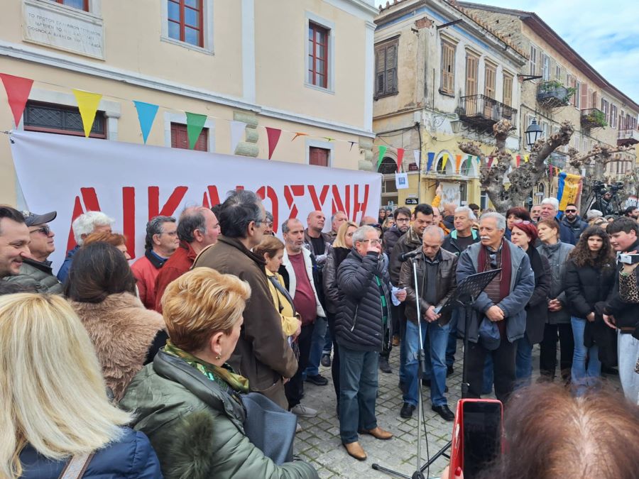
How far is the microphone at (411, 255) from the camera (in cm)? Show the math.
Opposite edges: (399, 259), (421, 250)
True size across the line of sight ≈ 19.3 cm
Apparent size = √((421 − 399)² + (259 − 250)²) = 24 px
Focal length ≈ 400 px
Depth = focal length × true size / apparent size = 400 × 19.3 / 24 = 321.7 cm
